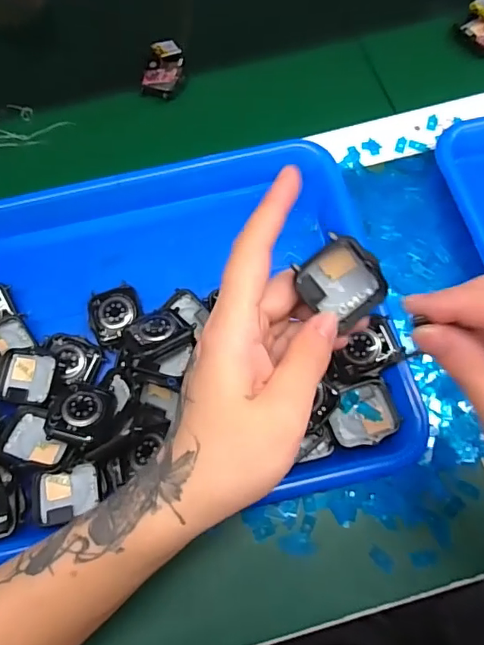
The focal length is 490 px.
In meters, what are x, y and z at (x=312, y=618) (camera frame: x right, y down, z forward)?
(0.041, 0.182, 0.311)

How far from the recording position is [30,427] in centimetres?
31.5

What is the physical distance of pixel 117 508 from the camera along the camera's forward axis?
0.720ft

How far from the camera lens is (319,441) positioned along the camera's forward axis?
32.8 centimetres

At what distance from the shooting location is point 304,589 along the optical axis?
0.315 meters

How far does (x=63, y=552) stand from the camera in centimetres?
21.7

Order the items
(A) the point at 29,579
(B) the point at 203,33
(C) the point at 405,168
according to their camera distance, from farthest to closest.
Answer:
(B) the point at 203,33 > (C) the point at 405,168 > (A) the point at 29,579

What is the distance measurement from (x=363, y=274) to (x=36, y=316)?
23.6 centimetres

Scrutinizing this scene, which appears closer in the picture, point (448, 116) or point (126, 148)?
point (448, 116)

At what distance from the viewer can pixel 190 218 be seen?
37.3cm

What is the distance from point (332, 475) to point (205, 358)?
6.34 inches

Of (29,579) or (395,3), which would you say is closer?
(29,579)

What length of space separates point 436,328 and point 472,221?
0.594 ft

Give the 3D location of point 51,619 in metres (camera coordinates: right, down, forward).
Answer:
(-0.086, 0.132, 0.217)

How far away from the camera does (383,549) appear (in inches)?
12.74

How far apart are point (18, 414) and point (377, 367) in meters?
0.236

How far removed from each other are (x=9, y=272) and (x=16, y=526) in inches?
7.20

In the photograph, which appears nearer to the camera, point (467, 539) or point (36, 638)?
point (36, 638)

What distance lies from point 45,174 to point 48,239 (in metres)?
0.120

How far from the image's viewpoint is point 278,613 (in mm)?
311

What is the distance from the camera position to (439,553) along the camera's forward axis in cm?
32.4

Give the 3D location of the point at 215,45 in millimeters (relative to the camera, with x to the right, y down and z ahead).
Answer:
(-60, -552, 964)

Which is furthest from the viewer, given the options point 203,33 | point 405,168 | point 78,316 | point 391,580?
point 203,33
